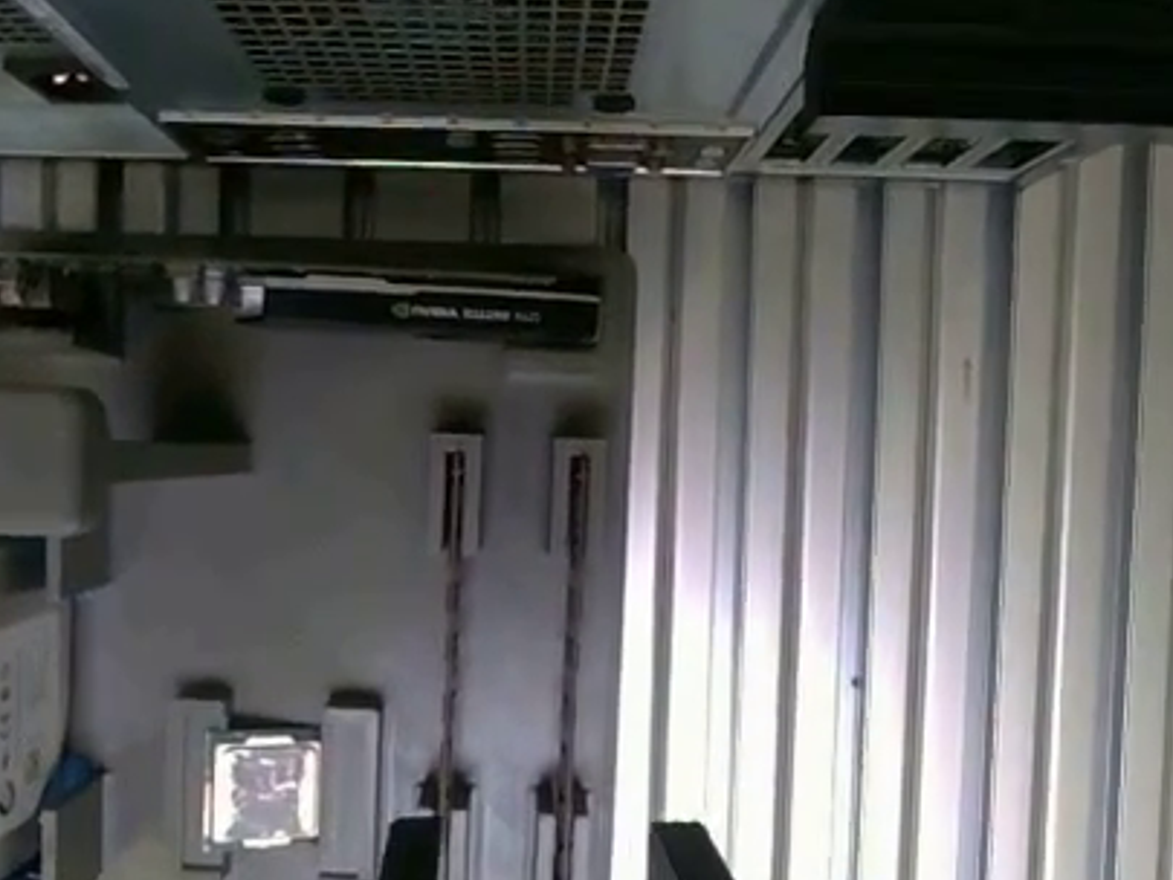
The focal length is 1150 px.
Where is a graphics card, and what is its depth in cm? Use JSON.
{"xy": [265, 288], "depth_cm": 27.8}
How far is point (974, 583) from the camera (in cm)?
35.4
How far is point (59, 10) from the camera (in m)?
0.23
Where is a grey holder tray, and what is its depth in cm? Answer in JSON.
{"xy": [299, 574], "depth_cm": 35.4}
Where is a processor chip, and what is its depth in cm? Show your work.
Pixel: (259, 794)
Edges: (262, 730), (262, 849)
Size in pixels = 849 - 730 = 119 px
Physical size ≈ 3.7 cm
Depth = focal length * physical size / size in pixels = 1150 * 3.7 / 119 = 35.8 cm
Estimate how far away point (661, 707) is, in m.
0.36
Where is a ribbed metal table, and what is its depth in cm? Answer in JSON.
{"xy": [936, 519], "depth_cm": 35.3}
